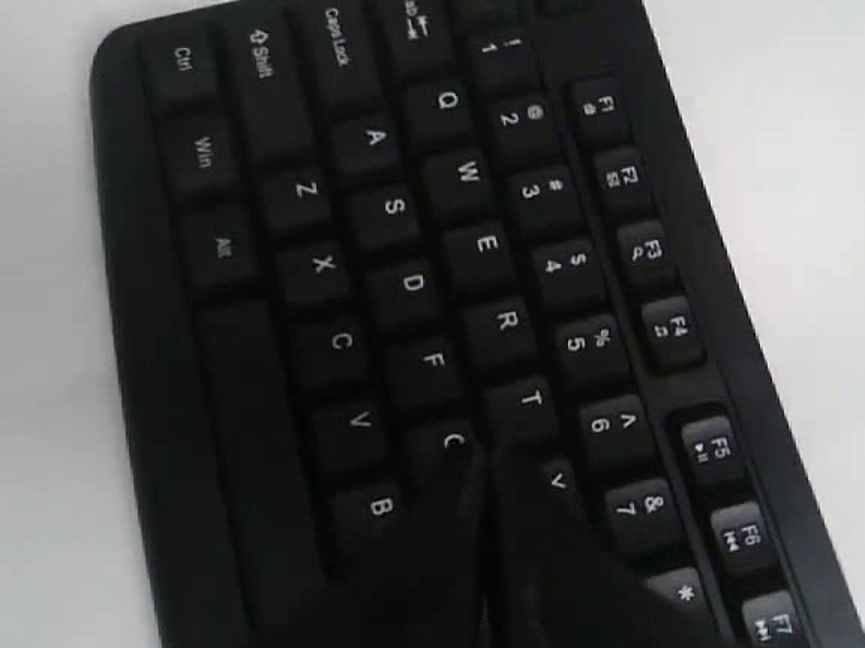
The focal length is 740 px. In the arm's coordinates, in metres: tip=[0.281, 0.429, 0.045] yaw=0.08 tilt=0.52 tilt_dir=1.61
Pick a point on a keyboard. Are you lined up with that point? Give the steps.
Keyboard: pixel (411, 228)
Where the gripper would land: (475, 514)
Gap right in the image: about -0.016 m
Gap up in the image: about 0.065 m
Image right, in the arm's axes = (cos(yaw), sin(yaw)) = (cos(0.08), sin(0.08)) = (0.997, 0.080)
Image up, in the arm's axes = (-sin(yaw), cos(yaw)) = (-0.080, 0.997)
Move = gap right * image right + gap up * image up = -0.016 * (0.997, 0.080) + 0.065 * (-0.080, 0.997) = (-0.021, 0.064) m
Goal = tip + move = (0.281, 0.429) + (-0.021, 0.064) = (0.260, 0.493) m
Distance to move = sqrt((-0.021)^2 + 0.064^2) = 0.067 m
Lined up (within 0.02 m)? 0.067 >= 0.02, so no
